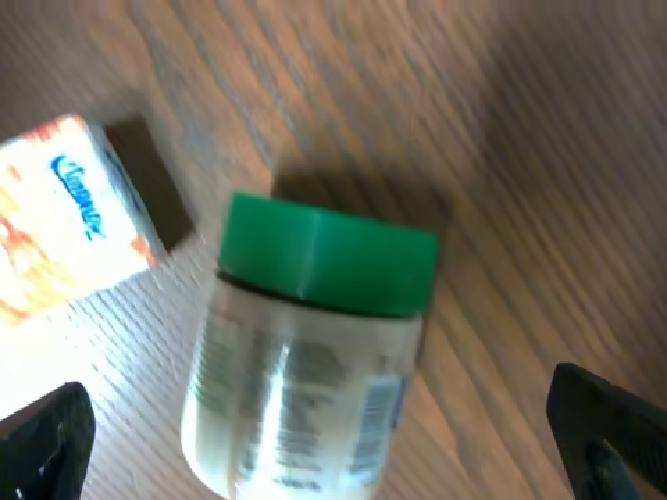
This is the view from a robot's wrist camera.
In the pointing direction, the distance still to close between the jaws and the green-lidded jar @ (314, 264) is 3.5 centimetres.
